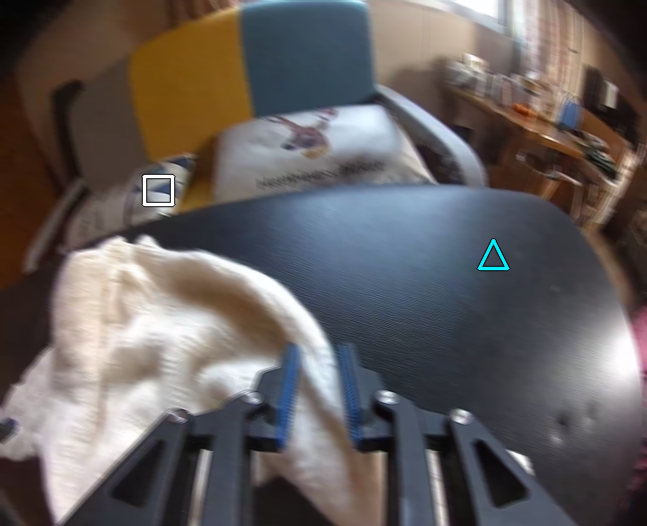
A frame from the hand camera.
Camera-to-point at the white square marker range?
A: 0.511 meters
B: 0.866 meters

A: 0.511 meters

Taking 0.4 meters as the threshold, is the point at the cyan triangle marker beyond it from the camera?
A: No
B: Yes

A: No

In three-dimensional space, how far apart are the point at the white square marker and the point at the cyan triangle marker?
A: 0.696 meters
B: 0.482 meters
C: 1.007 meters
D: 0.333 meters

A: 0.696 meters

